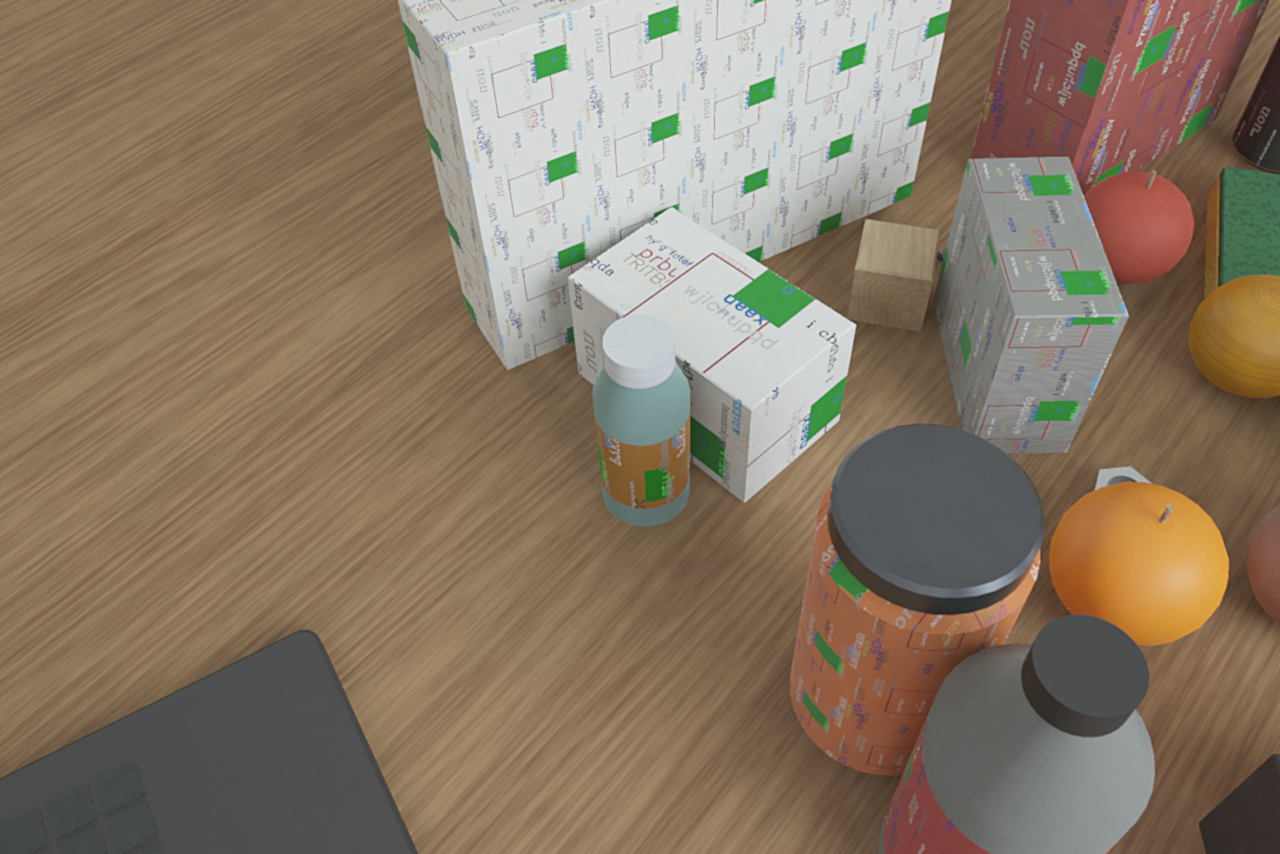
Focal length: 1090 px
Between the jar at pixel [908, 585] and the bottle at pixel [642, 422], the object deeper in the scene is the bottle.
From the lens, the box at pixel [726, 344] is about 0.499 meters away.
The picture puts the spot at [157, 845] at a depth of 0.425 meters.
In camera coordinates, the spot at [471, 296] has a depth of 0.593 meters.
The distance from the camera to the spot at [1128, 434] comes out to 0.550 meters.
